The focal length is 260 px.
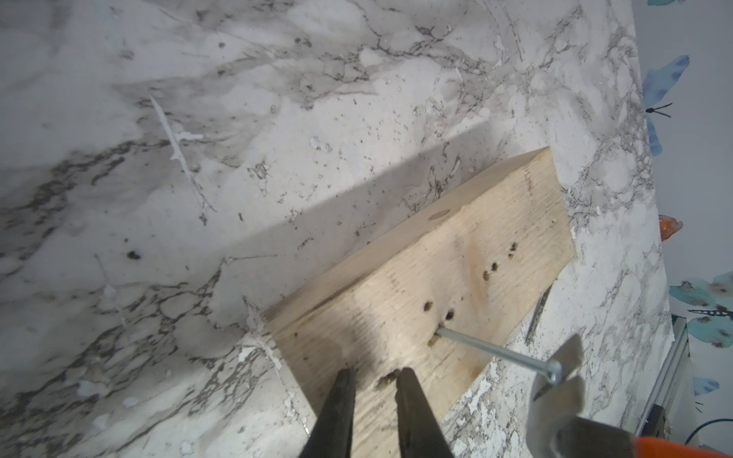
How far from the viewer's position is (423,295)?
11.7cm

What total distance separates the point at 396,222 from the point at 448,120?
8.0cm

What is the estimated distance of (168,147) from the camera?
0.103 meters

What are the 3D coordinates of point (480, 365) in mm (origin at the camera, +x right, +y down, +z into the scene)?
(57, 64, 133)

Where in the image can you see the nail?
[495,351]

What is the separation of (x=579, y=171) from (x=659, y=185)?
1.097ft

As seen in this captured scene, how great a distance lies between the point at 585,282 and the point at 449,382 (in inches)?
9.90

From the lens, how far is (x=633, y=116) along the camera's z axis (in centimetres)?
35.1

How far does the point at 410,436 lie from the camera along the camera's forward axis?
0.218ft

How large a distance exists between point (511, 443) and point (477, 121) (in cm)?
24.8

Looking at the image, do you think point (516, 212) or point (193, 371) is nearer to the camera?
point (193, 371)

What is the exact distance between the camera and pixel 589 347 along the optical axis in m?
0.285

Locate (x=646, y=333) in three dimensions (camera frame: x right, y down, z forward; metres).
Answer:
(0.403, 0.137, 0.375)

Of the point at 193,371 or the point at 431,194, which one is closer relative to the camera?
the point at 193,371

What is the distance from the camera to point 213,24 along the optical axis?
11.1cm

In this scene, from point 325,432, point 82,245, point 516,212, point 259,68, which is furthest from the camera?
point 516,212

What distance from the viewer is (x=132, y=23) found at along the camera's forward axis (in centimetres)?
9.8

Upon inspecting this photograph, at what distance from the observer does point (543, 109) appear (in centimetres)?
23.9
